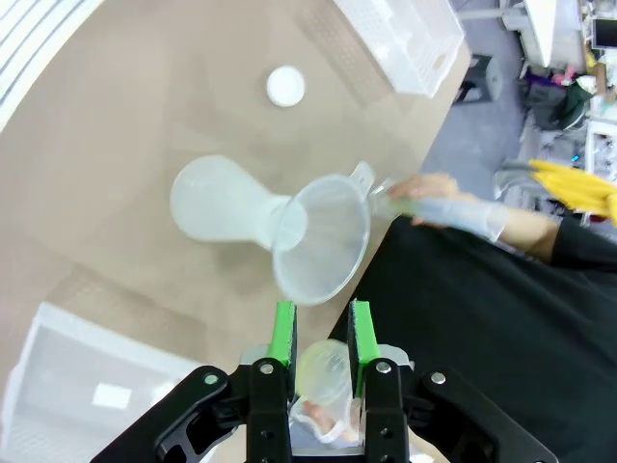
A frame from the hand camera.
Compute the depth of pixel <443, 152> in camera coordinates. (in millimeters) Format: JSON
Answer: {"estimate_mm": 2209}
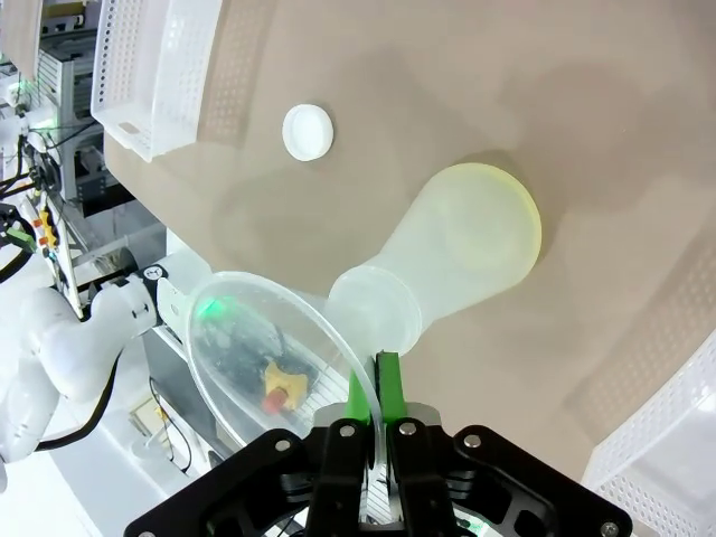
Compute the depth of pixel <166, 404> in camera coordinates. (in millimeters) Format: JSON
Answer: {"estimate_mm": 1145}
